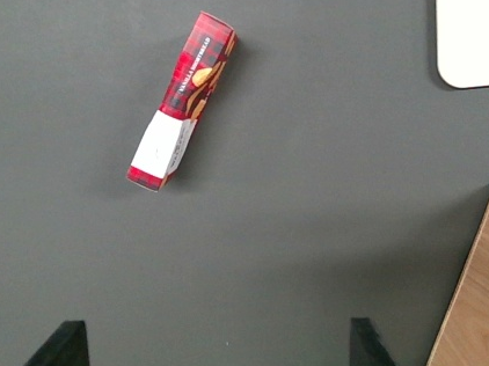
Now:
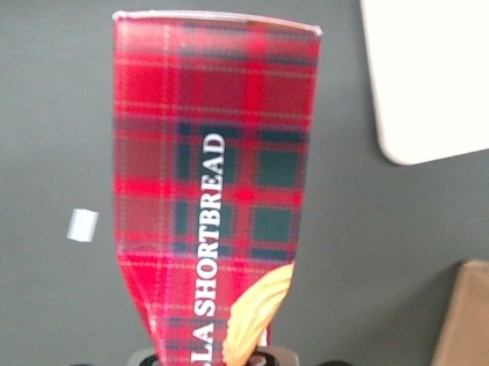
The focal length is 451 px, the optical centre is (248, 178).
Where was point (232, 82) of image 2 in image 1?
moved
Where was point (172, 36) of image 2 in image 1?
moved
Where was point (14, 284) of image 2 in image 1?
[121, 149]
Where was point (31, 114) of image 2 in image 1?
[162, 7]
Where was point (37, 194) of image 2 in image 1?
[154, 74]
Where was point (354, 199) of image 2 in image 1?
[408, 113]
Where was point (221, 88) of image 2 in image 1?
moved
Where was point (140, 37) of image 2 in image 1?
moved
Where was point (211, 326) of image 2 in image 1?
moved
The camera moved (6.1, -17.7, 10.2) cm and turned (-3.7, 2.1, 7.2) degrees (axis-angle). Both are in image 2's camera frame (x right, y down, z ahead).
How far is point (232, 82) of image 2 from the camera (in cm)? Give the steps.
Match in image 1: it moved, so can't triangulate
Depth ≈ 8.9 cm
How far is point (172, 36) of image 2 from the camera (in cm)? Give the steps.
Match in image 1: it moved, so can't triangulate
Depth ≈ 8.7 cm
